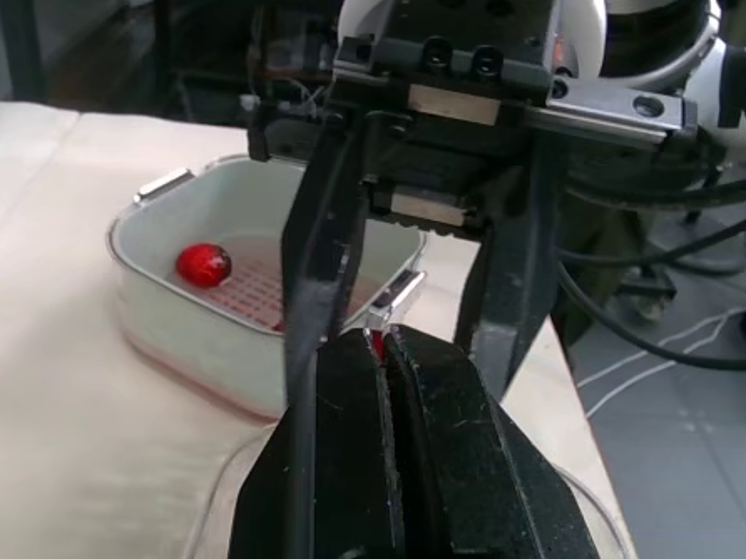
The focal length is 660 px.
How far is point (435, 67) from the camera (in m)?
0.131
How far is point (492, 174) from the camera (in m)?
0.148
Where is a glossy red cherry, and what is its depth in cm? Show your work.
Location: (203, 265)
Endpoints: (176, 265), (231, 265)
Size in pixels = 231 - 176 = 55 px
Physical size: about 3.3 cm
Depth = focal length * physical size / size in pixels = 660 * 3.3 / 55 = 39.6 cm
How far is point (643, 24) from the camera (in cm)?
23.9
